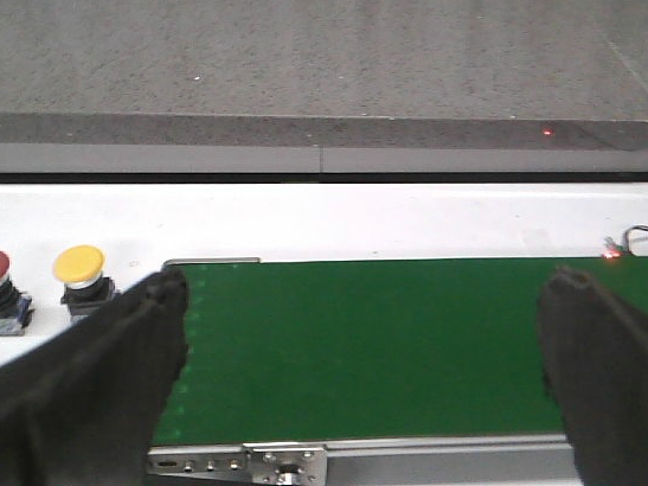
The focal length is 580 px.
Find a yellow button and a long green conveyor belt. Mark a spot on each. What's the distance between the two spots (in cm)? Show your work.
Yellow button: pixel (79, 263), depth: about 47.1 cm
Long green conveyor belt: pixel (346, 349), depth: about 43.1 cm
Difference in the image plane: about 22.2 cm
Depth difference = 47.1 - 43.1 = 4.0 cm
Total distance = sqrt(difference in the image plane^2 + depth difference^2) = sqrt(22.2^2 + 4.0^2) = 22.6 cm
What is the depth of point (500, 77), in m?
0.691
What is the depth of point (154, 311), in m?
0.095
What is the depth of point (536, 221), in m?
0.645
